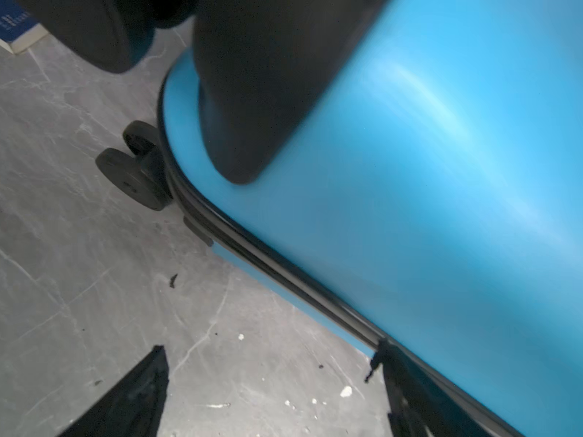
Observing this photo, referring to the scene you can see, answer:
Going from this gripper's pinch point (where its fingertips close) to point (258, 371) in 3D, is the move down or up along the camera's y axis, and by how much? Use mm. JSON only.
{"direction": "down", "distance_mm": 78}

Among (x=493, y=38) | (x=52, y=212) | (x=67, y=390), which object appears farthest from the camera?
(x=52, y=212)

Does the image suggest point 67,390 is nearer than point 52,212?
Yes

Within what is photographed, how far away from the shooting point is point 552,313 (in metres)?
0.08

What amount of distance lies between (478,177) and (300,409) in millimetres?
238

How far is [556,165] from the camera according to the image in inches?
2.56

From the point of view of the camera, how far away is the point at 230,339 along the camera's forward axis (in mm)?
216

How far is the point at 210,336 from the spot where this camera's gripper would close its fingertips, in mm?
142

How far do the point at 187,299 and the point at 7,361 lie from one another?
4.67 inches

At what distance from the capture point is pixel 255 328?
0.743 ft

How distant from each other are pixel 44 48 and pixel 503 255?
36.2 cm

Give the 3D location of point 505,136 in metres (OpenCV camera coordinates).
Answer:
(0.053, -0.019, 0.063)

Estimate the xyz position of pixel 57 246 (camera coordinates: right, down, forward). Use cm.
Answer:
(-18.5, 2.1, 18.5)

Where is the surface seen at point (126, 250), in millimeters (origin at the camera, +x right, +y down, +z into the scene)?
(-141, 25, 202)

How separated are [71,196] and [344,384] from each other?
29.6cm

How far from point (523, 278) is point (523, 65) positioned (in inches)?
2.21

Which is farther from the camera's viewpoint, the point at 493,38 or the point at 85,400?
the point at 85,400

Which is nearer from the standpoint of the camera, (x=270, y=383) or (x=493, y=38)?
(x=493, y=38)

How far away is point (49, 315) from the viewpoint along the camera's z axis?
0.568 feet

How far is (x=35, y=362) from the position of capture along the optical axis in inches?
6.44

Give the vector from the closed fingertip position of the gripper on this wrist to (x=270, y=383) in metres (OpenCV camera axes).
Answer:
(-0.015, 0.088, 0.125)

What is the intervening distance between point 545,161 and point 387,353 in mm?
68

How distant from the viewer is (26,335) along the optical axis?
0.542 ft

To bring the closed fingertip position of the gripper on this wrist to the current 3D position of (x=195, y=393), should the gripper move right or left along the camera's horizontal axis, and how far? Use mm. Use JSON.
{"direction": "left", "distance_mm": 74}

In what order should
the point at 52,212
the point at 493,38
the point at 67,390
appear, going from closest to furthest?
the point at 493,38 → the point at 67,390 → the point at 52,212

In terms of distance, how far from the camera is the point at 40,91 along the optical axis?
208mm

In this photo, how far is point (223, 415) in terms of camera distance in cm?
19.9
